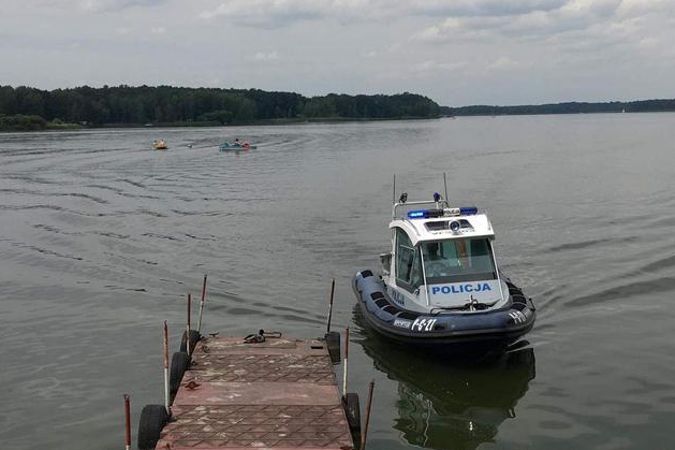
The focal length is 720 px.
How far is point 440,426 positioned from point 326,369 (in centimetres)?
212

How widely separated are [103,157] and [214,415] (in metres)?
60.5

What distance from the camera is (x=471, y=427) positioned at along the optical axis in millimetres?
12029

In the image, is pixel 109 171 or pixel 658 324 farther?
pixel 109 171

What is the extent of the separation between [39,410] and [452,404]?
23.7ft

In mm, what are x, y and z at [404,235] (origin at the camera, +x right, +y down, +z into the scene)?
(1483, 239, 16116)

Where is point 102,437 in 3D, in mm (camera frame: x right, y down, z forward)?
(-3746, 3387, 11522)

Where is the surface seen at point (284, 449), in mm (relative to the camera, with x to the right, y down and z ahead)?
(-665, 2836, 9149)

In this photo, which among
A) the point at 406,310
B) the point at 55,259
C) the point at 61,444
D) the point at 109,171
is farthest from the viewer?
the point at 109,171

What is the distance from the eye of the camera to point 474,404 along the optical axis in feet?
42.5

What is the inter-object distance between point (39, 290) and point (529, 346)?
1343 centimetres

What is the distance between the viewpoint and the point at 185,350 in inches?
522

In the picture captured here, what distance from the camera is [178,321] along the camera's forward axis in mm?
17698

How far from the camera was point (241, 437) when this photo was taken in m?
9.47

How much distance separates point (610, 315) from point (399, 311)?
5.97m

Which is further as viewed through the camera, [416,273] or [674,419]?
[416,273]

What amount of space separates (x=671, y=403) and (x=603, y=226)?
16620mm

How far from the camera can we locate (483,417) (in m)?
12.4

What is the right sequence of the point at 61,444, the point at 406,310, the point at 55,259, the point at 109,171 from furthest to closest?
the point at 109,171, the point at 55,259, the point at 406,310, the point at 61,444

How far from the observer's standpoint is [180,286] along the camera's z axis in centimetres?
2093

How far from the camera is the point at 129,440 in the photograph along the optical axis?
8.40 m

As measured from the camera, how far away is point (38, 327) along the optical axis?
17.2m

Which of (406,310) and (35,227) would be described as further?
(35,227)
